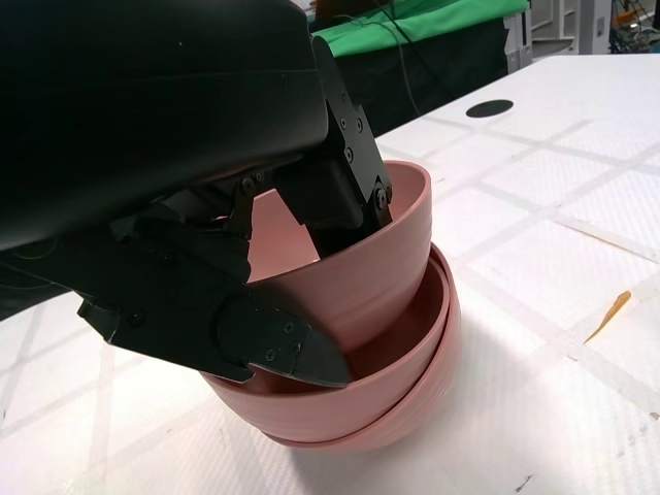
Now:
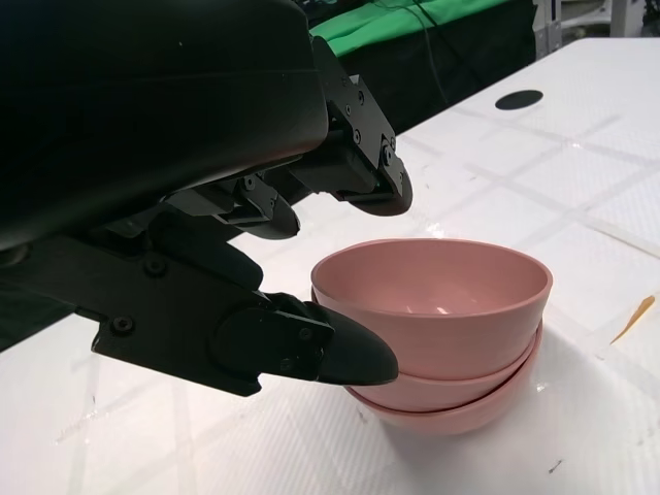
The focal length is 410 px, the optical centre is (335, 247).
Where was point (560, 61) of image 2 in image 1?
[530, 74]
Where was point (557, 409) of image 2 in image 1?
[525, 417]
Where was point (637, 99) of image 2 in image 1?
[606, 106]
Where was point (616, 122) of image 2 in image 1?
[585, 126]
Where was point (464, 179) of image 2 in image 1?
[432, 181]
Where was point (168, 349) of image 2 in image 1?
on the gripper
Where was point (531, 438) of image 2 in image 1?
[496, 451]
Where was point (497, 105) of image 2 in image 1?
[468, 113]
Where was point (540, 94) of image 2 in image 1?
[511, 103]
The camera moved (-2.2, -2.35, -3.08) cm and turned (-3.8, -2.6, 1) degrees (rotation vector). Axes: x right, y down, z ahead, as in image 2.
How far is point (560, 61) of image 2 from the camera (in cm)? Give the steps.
In image 1: (530, 74)
Lens distortion: small
Without the rotation = (530, 74) rotated by (3.8, 2.6, -1) degrees = (557, 33)
Parallax in y = 33 - 61 = -28 px
Pixels from centre = 33 - 247 = -214 px
Depth = (focal length × move down - pixels from centre × move ahead) / parallax = (410 × (-2.35) - (-214) × (-3.08)) / (-28) = (-963.5 - 659.12) / (-28) = -1622.62 / (-28) = 58.0 cm
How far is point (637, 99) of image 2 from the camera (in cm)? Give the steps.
In image 1: (606, 106)
Lens distortion: small
Without the rotation = (606, 106) rotated by (3.8, 2.6, -1) degrees = (638, 64)
Parallax in y = 64 - 99 = -35 px
Pixels from centre = 64 - 247 = -183 px
Depth = (focal length × move down - pixels from centre × move ahead) / parallax = (410 × (-2.35) - (-183) × (-3.08)) / (-35) = (-963.5 - 563.64) / (-35) = -1527.14 / (-35) = 43.6 cm
